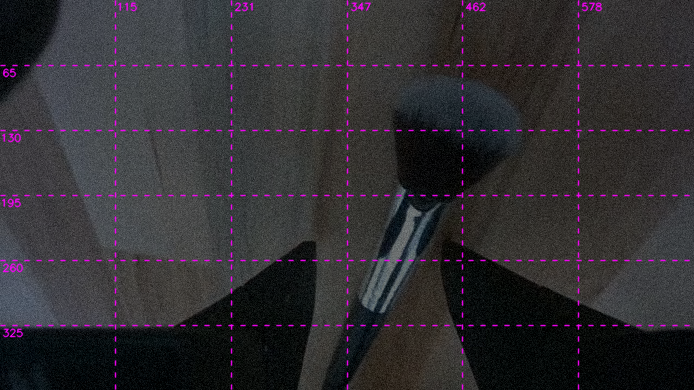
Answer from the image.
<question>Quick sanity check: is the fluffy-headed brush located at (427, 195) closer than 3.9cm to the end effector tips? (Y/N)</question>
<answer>Y</answer>
